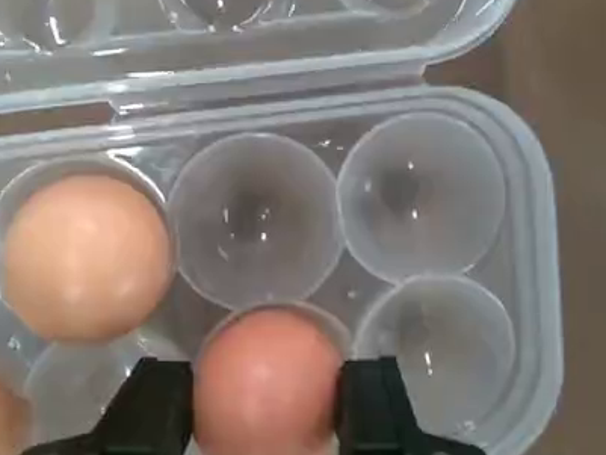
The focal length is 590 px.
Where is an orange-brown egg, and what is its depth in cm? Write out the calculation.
Pixel: (265, 384)
Edge pixels: (196, 386), (332, 404)
Size in pixels = √((332 − 196)² + (404 − 386)²) = 137 px
Actual size ≈ 3.1 cm
Distance from the camera = focal length × actual size ÷ size in pixels = 590 × 3.1 ÷ 137 = 13.4 cm
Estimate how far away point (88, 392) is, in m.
0.169
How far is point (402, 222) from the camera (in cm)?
17.4
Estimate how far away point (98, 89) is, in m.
0.144
